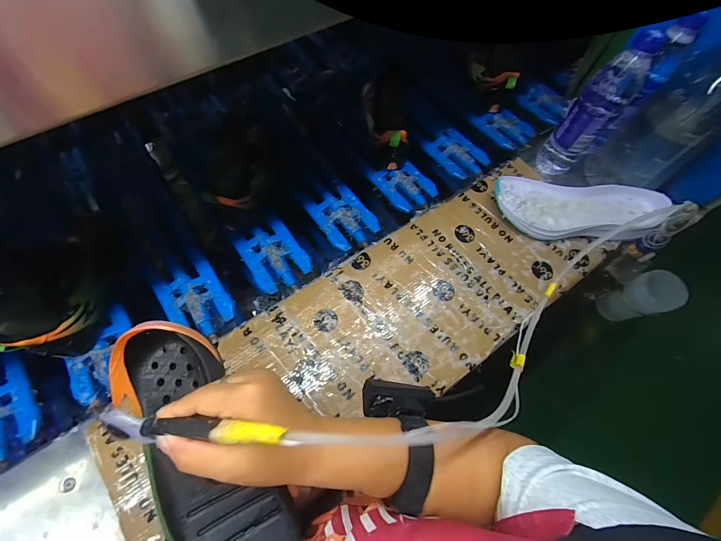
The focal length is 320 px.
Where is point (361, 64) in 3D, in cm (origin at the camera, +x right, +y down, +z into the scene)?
(0.2, -50.7, 79.0)

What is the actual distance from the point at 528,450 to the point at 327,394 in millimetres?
243

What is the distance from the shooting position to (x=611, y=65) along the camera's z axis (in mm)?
458

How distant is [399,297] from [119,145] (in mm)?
626

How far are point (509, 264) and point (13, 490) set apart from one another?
713mm

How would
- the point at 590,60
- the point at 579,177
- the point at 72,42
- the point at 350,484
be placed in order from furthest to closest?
the point at 590,60, the point at 579,177, the point at 72,42, the point at 350,484

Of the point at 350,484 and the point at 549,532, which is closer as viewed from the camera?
the point at 549,532

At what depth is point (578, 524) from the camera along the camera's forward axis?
0.19m

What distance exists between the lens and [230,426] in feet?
0.67

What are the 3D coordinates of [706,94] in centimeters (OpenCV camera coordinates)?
(46.9, -23.8, 43.2)

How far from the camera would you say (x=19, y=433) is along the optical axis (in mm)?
429

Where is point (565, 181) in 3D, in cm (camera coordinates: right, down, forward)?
(38.9, -16.8, 60.6)

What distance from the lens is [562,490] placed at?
0.718 ft

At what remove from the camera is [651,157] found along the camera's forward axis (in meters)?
0.50

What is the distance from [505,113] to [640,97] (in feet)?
0.83

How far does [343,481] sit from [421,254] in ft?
1.15

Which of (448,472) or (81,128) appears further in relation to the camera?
(81,128)

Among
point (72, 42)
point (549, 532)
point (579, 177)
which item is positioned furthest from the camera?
point (579, 177)

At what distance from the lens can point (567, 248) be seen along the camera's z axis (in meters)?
0.54

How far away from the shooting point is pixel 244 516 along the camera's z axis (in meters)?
0.28

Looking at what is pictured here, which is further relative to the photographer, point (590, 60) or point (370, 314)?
point (590, 60)

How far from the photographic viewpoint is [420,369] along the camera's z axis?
442 mm

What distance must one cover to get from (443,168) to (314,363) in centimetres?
46.0
